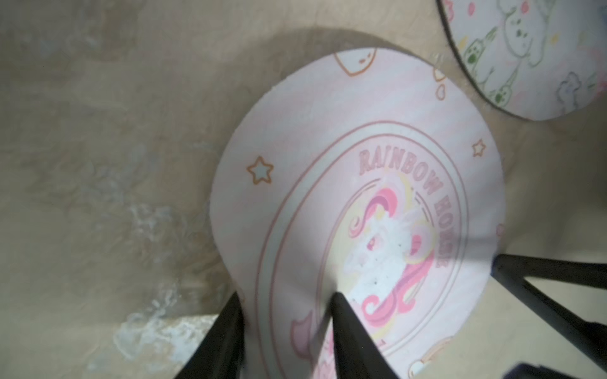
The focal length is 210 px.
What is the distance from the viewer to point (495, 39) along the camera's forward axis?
9.6 cm

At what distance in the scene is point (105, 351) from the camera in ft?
0.28

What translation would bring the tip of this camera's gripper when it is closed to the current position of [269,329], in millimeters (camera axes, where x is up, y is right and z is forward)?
(1, -10, -18)

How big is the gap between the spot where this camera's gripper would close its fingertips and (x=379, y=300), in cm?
4.1

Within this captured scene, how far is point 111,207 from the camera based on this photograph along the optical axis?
0.241 ft

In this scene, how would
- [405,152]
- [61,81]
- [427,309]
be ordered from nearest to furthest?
[61,81], [405,152], [427,309]

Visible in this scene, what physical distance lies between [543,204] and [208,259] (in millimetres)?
192

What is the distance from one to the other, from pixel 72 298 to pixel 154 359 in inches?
1.54

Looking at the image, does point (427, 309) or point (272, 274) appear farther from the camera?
point (427, 309)

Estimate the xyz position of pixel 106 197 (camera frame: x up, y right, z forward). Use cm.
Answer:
(-0.4, -6.5, 7.2)

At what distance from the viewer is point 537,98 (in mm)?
110

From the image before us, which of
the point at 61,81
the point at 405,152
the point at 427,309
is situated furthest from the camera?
the point at 427,309

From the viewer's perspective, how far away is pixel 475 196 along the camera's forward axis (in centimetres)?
11.3

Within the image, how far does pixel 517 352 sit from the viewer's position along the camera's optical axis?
0.521 ft

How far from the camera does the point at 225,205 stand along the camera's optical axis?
0.255ft

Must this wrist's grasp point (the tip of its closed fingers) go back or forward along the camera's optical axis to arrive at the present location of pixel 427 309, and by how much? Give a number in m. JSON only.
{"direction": "forward", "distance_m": 0.021}

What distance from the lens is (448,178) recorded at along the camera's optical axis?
105 millimetres

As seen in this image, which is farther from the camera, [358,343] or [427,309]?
[427,309]

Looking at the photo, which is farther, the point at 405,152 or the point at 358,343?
the point at 405,152

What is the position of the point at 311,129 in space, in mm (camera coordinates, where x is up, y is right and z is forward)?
(20, 5, 79)

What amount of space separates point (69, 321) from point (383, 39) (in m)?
0.16

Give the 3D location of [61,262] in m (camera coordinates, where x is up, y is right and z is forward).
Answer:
(-0.025, -0.083, 0.074)

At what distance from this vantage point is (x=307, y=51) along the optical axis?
78 millimetres

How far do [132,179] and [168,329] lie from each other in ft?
0.20

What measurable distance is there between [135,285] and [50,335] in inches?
1.34

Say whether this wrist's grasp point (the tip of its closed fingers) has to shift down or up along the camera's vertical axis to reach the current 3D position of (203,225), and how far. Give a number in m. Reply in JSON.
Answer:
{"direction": "up", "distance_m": 0.036}

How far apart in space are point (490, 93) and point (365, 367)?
0.12 metres
